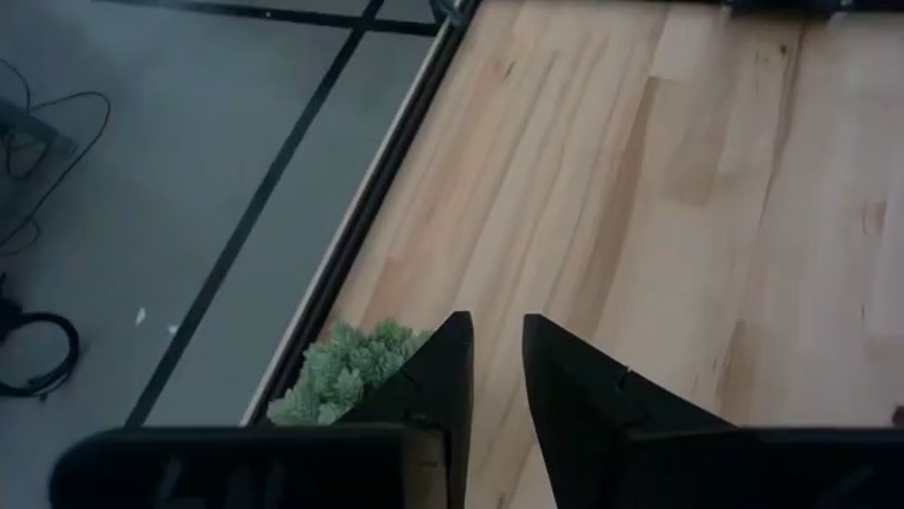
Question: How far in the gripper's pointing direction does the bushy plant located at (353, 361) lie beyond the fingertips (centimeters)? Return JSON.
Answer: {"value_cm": 19.5}

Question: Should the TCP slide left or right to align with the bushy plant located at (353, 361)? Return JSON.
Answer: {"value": "left"}

